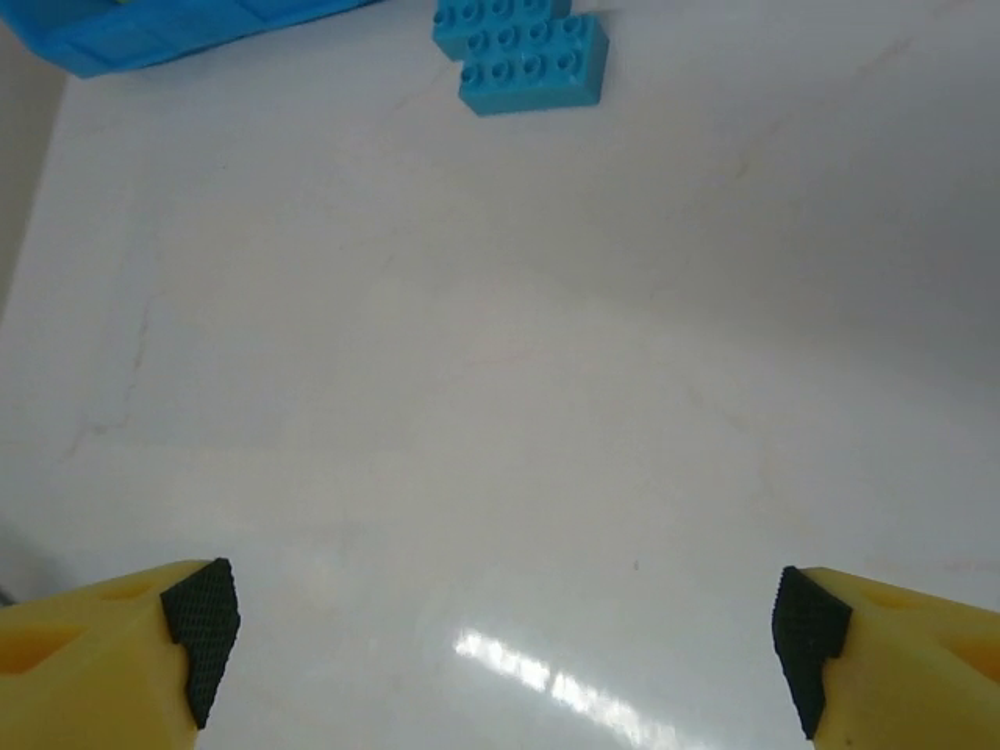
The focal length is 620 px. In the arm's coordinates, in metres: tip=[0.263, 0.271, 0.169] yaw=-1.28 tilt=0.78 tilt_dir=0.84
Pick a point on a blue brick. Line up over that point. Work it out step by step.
Blue brick: pixel (542, 63)
Spot straight below the gripper: (693, 530)
Offset right in the image ≈ -0.048 m
Offset up in the image ≈ 0.195 m
Image right, in the arm's axes = (cos(yaw), sin(yaw)) = (cos(-1.28), sin(-1.28)) = (0.287, -0.958)
Image up, in the arm's axes = (-sin(yaw), cos(yaw)) = (0.958, 0.287)
Move = offset right × image right + offset up × image up = -0.048 × (0.287, -0.958) + 0.195 × (0.958, 0.287) = (0.173, 0.102) m
New position = tip + move = (0.263, 0.271) + (0.173, 0.102) = (0.436, 0.373) m
Distance to move = √(0.173² + 0.102²) = 0.201 m
Lined up to begin with (within 0.02 m)? 0.201 ≥ 0.02, so no
